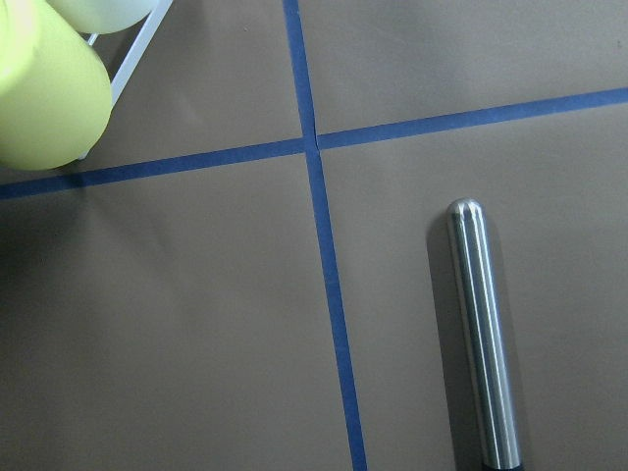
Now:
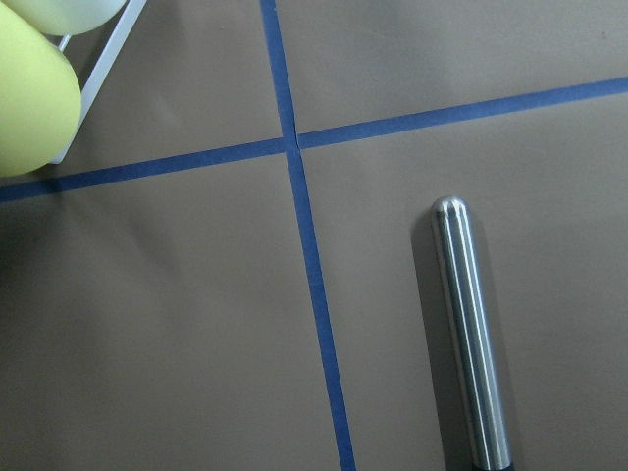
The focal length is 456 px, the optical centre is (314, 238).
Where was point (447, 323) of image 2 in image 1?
[461, 324]
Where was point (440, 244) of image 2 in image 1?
[455, 246]
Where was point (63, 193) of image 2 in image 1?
[86, 188]
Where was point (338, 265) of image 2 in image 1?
[353, 264]
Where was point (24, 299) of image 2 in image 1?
[44, 292]
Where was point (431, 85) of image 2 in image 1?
[449, 90]
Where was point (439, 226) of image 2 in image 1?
[454, 227]
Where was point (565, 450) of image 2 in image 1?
[574, 452]
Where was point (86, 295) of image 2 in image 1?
[106, 289]
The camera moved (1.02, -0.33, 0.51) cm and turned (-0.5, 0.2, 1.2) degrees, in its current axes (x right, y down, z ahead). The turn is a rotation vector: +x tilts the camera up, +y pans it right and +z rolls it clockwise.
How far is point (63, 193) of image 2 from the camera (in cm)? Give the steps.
Same point in image 1: (86, 188)
Lens distortion: small
With the camera's turn undone = (86, 188) rotated by (0.5, -0.2, -1.2) degrees = (83, 189)
Disparity in x = 83 - 63 = 20 px
Pixels from centre = 83 - 314 = -231 px
Depth = (focal length × move right - pixels from centre × move ahead) / disparity = (456 × 1.02 - (-231) × 0.51) / 20 = (465.12 - (-117.81)) / 20 = 582.93 / 20 = 29.1 cm
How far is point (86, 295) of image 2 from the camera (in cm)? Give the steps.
Same point in image 1: (106, 289)
Lens distortion: small
With the camera's turn undone = (106, 289) rotated by (0.5, -0.2, -1.2) degrees = (105, 289)
Disparity in x = 105 - 86 = 19 px
Pixels from centre = 105 - 314 = -209 px
Depth = (focal length × move right - pixels from centre × move ahead) / disparity = (456 × 1.02 - (-209) × 0.51) / 19 = (465.12 - (-106.59)) / 19 = 571.71 / 19 = 30.1 cm
